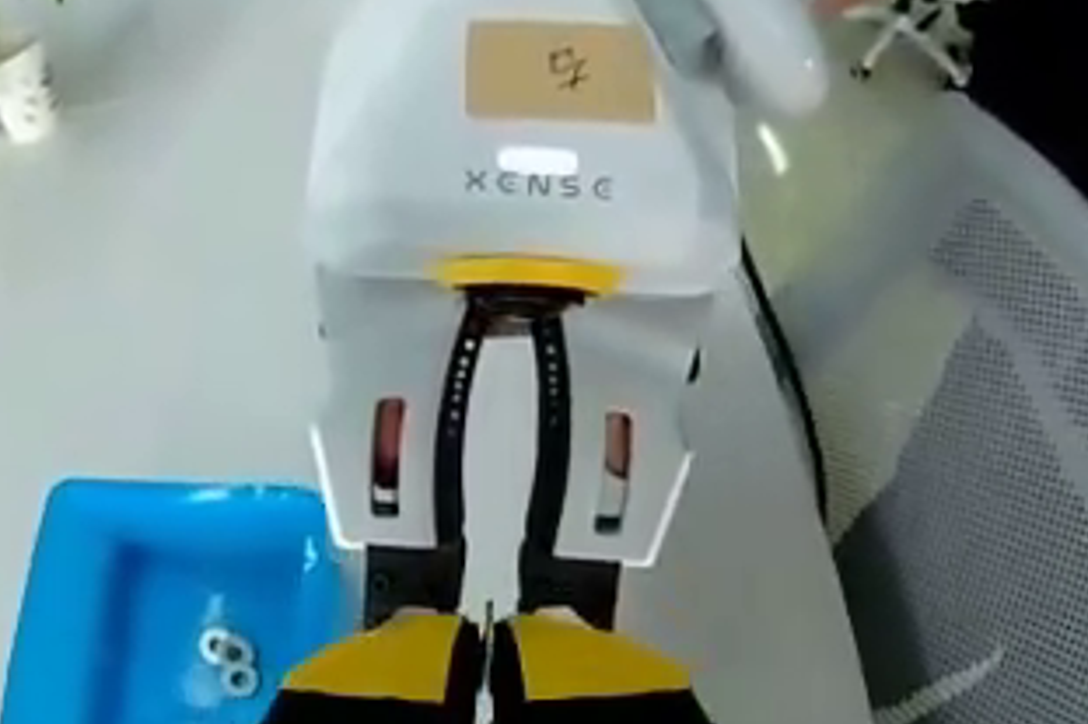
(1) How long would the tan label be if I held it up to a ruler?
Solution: Approximately 0.025 m.
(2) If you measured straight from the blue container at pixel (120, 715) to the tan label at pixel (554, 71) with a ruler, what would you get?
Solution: Approximately 0.293 m.
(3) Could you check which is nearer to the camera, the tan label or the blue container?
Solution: The tan label.
